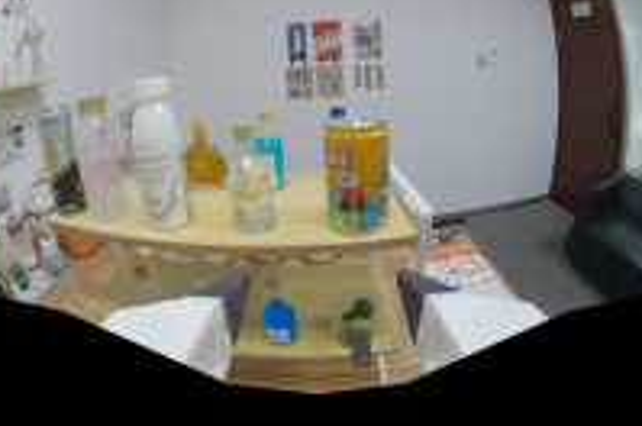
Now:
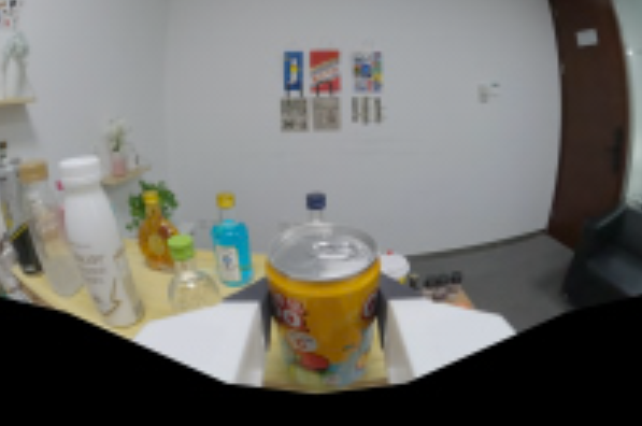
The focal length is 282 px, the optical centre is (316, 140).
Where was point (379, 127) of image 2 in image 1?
[381, 93]
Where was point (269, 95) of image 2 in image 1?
[273, 66]
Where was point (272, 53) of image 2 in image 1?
[275, 26]
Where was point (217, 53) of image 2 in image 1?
[222, 29]
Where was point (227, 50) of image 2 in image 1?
[231, 25]
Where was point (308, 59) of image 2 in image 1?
[310, 30]
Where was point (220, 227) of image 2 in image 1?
[261, 138]
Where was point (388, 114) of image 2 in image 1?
[390, 81]
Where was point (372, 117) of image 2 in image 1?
[374, 83]
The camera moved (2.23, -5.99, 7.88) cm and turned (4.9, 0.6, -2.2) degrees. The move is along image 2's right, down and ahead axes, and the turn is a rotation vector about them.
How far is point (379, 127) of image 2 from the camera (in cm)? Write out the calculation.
Match in image 1: (381, 93)
Lens distortion: small
With the camera's turn undone = (381, 93) rotated by (-4.9, -0.6, 2.2) degrees = (379, 120)
Shift in y = 120 − 127 = -7 px, too small to triangulate
Estimated depth ≈ 194.7 cm
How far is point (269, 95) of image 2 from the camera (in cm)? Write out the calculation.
Match in image 1: (273, 66)
Lens distortion: small
With the camera's turn undone = (273, 66) rotated by (-4.9, -0.6, 2.2) degrees = (273, 90)
Shift in y = 90 − 95 = -5 px, too small to triangulate
Estimated depth ≈ 192.3 cm
